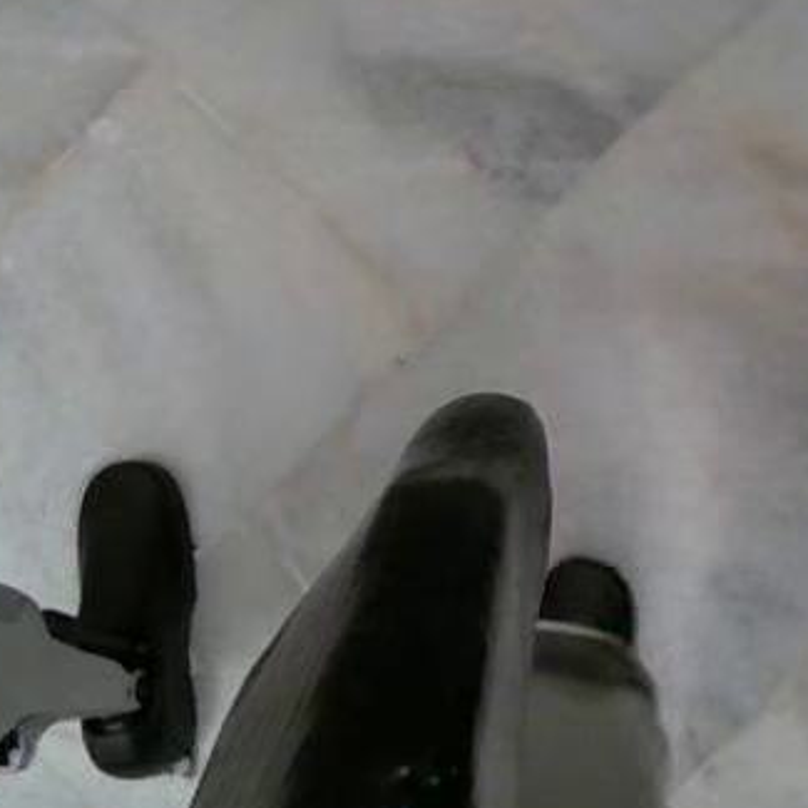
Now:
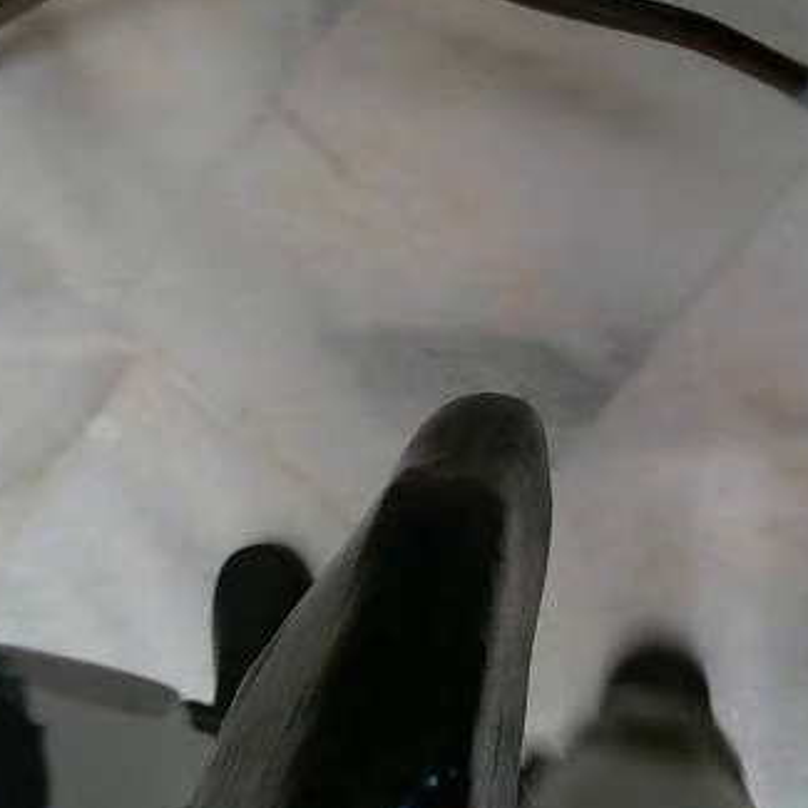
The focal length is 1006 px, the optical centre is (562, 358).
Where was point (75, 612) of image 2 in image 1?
[66, 306]
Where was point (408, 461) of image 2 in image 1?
on the gripper
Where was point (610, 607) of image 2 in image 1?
[600, 336]
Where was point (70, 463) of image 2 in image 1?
[70, 161]
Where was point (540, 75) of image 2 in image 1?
out of view
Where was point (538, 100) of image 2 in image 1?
out of view
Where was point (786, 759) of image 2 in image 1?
[760, 491]
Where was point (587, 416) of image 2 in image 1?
[594, 151]
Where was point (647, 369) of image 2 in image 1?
[656, 112]
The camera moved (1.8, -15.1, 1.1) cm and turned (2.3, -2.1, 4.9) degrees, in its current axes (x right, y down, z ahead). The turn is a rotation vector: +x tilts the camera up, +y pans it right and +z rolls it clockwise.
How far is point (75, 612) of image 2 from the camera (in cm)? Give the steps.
Match in image 1: (66, 306)
Lens distortion: small
Without the rotation = (66, 306) rotated by (-2.3, 2.1, -4.9) degrees = (110, 387)
Shift in y = 387 − 612 = -225 px
Pixels from centre = 387 − 358 = 29 px
Depth = (focal length × move down − pixels from centre × move ahead) ÷ shift = (1006 × (-15.1) − 29 × 1.1) ÷ (-225) = (-15190.6 − 31.9) ÷ (-225) = -15222.5 ÷ (-225) = 67.7 cm
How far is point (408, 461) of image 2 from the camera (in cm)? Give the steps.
Match in image 1: it moves with the camera, so can't triangulate
Depth ≈ 7.8 cm
